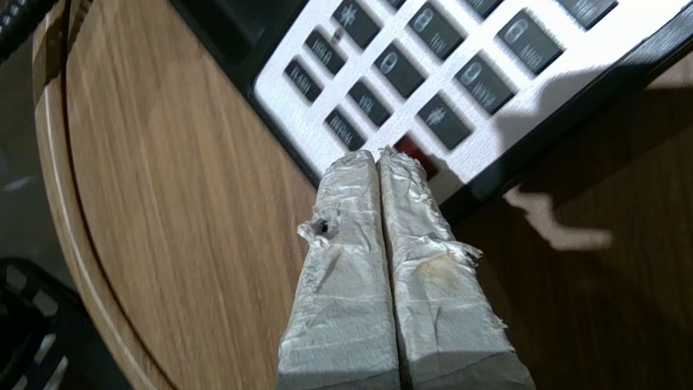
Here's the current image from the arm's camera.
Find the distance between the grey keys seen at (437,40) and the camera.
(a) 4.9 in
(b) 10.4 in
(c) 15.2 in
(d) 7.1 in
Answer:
a
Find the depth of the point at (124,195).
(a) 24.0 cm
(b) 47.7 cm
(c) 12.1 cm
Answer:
a
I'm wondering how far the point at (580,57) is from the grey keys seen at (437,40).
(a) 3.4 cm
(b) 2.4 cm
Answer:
a
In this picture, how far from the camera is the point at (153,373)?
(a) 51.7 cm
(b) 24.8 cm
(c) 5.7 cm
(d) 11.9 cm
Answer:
b
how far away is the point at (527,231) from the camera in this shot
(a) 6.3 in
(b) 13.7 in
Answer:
a
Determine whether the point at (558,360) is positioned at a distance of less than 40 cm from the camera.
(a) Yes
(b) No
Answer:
a
